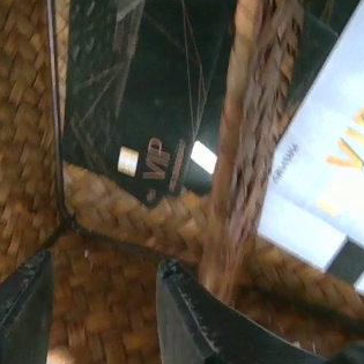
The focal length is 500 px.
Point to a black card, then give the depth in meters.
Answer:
[136,84], 0.203 meters

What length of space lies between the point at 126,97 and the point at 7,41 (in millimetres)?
53

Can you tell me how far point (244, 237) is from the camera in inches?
7.48

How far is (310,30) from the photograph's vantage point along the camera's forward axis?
174mm

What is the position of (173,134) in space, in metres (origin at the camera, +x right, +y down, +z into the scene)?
(-0.004, -0.019, 0.209)

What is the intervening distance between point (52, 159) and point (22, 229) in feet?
0.12

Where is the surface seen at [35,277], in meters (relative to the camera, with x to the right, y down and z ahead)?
(-0.035, 0.023, 0.114)

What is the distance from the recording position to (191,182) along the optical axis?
219 millimetres

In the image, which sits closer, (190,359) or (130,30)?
(190,359)

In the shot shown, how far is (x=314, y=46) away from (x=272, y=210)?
68 mm

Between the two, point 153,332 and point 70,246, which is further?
point 70,246

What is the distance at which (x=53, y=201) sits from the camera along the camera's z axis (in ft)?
0.80

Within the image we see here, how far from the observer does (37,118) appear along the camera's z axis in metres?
0.21

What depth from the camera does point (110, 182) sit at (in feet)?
0.77

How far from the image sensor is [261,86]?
13.2 centimetres

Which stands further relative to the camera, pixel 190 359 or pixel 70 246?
pixel 70 246

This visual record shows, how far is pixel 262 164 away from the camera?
6.93 inches

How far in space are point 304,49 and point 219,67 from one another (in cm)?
2.9
